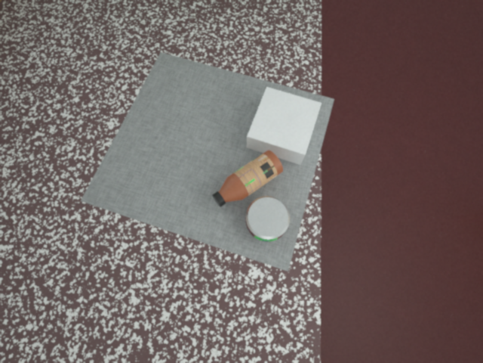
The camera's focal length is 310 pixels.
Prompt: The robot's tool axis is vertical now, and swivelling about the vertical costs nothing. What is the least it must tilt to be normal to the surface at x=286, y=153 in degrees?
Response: About 90°.

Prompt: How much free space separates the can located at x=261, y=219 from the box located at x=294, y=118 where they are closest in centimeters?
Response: About 9.8 centimetres.

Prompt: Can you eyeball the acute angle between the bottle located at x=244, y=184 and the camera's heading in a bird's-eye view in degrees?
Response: About 54°.

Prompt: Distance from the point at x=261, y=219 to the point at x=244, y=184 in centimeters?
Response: About 7.5 centimetres.

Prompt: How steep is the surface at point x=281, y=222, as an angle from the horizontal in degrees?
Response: About 0°.

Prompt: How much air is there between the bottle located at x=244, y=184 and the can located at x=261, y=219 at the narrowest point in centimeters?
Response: About 1.6 centimetres.

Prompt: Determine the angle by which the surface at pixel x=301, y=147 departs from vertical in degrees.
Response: About 90°.

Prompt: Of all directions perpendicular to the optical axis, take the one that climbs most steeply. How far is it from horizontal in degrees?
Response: About 21°.

